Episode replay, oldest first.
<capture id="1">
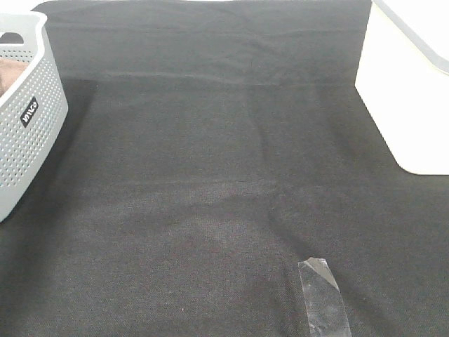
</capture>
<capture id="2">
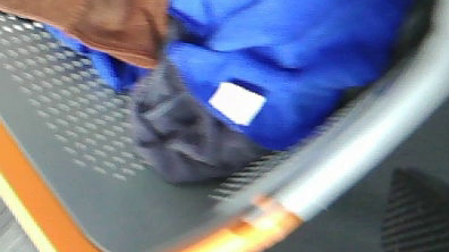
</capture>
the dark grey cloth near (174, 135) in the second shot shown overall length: 95 mm
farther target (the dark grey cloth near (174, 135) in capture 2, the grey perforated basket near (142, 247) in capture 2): the dark grey cloth
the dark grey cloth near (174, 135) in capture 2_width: 56 mm
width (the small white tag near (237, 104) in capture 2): 30 mm
